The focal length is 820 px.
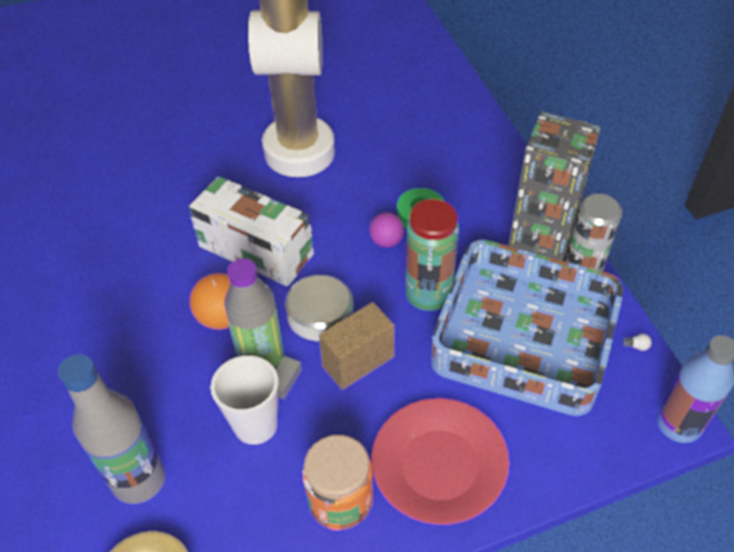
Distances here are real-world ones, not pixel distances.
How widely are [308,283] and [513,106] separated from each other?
5.479 feet

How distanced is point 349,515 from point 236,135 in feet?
2.180

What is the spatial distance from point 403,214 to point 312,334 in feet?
0.772

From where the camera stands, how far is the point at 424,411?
3.169 ft

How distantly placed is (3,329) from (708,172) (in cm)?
175.9

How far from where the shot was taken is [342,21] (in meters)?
1.478

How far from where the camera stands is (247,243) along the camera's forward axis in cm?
108.1

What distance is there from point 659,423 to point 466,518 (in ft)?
0.893

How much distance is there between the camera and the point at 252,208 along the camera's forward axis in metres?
1.088

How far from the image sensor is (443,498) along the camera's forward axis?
2.978 ft

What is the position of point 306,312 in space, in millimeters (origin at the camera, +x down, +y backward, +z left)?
(46, -1036, 75)

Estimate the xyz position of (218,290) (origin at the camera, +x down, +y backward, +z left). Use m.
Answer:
(0.018, -1.024, 0.182)

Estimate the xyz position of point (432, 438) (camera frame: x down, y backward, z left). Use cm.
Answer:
(19.2, -95.5, -7.7)

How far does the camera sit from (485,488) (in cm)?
90.5

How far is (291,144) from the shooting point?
3.983 ft

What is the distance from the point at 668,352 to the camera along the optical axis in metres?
1.026

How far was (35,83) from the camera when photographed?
1376mm
